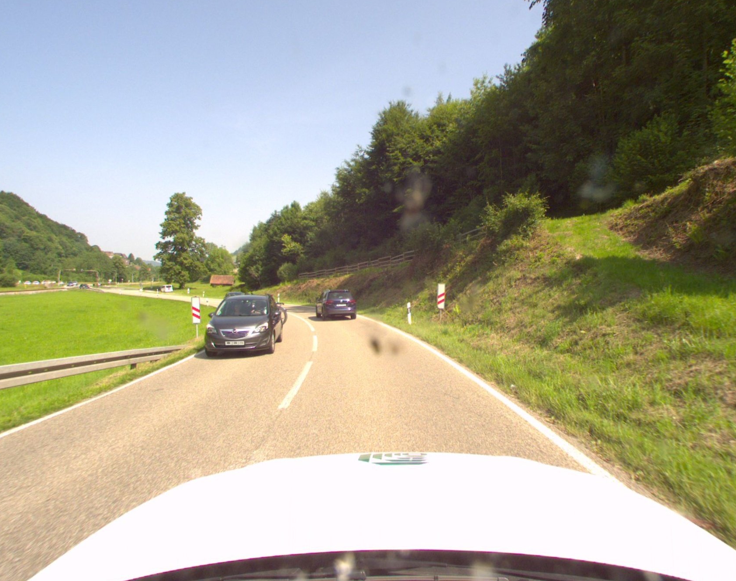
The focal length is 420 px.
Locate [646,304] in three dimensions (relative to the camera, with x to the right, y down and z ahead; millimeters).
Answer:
(4347, 212, 6423)

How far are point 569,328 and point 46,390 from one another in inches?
535

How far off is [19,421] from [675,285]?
984 cm

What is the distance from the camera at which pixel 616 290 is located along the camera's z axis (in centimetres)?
773

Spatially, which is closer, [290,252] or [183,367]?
[183,367]

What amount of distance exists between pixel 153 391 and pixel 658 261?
1098cm

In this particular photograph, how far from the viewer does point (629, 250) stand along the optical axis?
11.2 m

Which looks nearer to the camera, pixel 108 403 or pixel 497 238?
pixel 108 403

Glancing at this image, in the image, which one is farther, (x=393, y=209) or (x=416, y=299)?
(x=393, y=209)

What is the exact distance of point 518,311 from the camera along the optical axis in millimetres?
10414

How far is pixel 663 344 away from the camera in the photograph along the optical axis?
17.7 feet

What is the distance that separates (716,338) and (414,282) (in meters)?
22.3

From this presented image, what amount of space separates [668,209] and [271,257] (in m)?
71.0

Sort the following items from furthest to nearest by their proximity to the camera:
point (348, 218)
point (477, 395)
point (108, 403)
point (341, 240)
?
1. point (341, 240)
2. point (348, 218)
3. point (108, 403)
4. point (477, 395)

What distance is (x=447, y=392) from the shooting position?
634cm

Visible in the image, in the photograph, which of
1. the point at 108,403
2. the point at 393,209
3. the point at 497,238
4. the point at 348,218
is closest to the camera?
the point at 108,403

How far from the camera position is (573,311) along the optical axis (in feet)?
26.2

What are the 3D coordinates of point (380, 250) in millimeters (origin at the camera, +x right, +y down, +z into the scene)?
(1546, -4648, 49811)

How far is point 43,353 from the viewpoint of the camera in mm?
23377

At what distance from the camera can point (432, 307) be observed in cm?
1977

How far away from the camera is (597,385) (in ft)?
16.7

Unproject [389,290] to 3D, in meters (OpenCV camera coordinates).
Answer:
(1.60, 0.03, 30.34)

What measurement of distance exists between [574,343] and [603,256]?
492cm
